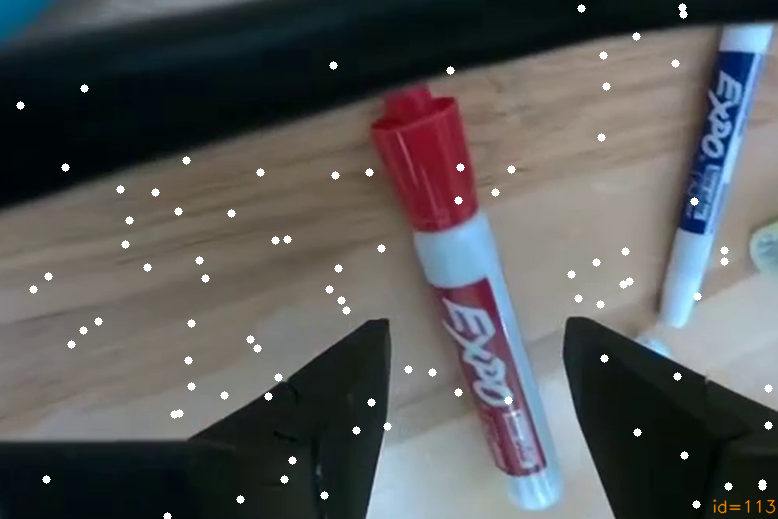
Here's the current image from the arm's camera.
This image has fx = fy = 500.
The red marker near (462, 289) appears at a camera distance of 10.9 cm.
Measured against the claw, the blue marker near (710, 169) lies right.
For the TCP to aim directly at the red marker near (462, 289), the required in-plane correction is 0.5 cm left and 1.1 cm up.
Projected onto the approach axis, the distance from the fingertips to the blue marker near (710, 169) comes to 4.1 cm.
